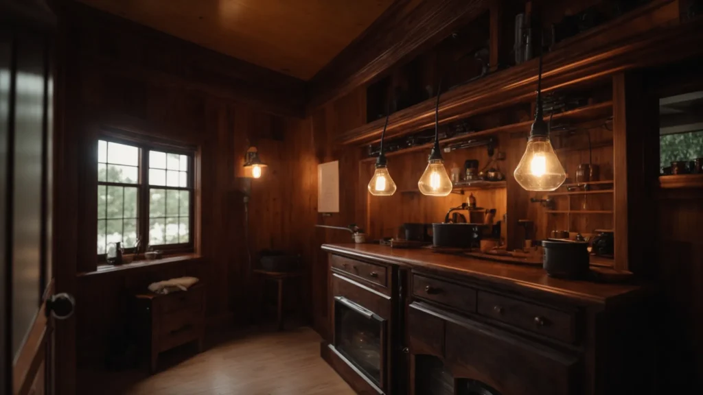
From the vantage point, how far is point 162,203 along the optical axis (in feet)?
12.6

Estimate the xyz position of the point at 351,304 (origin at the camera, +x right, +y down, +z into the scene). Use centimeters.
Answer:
(0, 81, 279)

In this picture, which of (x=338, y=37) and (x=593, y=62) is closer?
(x=593, y=62)

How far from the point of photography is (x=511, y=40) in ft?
7.30

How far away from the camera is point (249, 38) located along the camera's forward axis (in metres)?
3.27

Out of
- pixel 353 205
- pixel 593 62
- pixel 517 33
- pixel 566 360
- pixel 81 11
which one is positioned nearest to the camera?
pixel 566 360

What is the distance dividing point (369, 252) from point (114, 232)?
251 cm

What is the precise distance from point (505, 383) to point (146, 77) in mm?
3472

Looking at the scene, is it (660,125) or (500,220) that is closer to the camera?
(660,125)

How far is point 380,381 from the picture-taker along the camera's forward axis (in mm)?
2381

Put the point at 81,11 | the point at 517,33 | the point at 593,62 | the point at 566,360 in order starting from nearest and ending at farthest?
1. the point at 566,360
2. the point at 593,62
3. the point at 517,33
4. the point at 81,11

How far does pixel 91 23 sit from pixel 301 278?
3.18m

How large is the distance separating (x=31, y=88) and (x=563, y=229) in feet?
8.87

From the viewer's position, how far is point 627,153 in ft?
5.34

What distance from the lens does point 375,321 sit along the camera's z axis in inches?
98.8

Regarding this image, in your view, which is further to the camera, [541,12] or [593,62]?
[541,12]

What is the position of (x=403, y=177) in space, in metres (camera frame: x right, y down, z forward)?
(0.51, -0.20, 3.58)

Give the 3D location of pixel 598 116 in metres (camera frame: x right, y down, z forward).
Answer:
(1.42, -0.47, 2.11)

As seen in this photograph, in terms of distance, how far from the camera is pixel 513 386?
1532mm

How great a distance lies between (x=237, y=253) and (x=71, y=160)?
6.41 feet

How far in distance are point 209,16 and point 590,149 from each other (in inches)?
115

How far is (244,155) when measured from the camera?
14.3ft

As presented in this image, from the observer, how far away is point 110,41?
2945 millimetres
